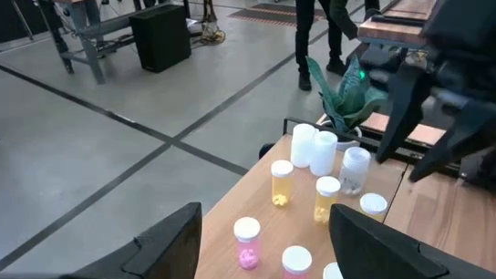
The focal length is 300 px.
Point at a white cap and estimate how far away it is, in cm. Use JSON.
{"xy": [295, 260], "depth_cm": 26.5}
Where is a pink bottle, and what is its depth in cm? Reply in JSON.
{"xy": [247, 226], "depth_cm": 29.5}
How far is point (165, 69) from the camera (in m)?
3.394
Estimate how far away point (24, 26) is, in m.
4.107
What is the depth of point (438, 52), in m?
0.267
